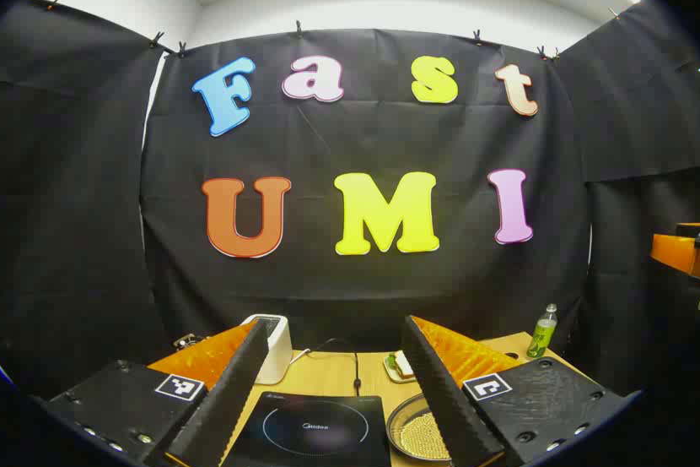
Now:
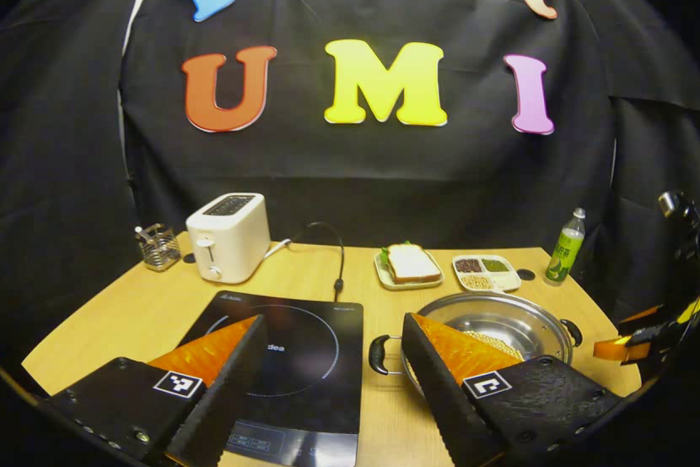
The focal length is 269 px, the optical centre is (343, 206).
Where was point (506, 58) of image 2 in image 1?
[490, 176]
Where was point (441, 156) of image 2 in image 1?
[435, 276]
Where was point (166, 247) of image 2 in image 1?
hidden
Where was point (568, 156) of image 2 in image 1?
[546, 251]
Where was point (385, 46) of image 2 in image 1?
[386, 178]
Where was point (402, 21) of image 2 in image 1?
[400, 149]
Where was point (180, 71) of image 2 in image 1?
[201, 191]
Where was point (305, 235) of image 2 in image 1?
[323, 347]
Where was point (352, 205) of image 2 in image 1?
[362, 321]
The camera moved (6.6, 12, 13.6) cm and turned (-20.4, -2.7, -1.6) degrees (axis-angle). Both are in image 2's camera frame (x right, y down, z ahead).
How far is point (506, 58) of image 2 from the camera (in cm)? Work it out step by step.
Match in image 1: (490, 176)
Lens distortion: too large to triangulate
Depth: about 58.4 cm
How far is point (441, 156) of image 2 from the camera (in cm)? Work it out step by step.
Match in image 1: (435, 276)
Lens distortion: too large to triangulate
Depth: about 70.2 cm
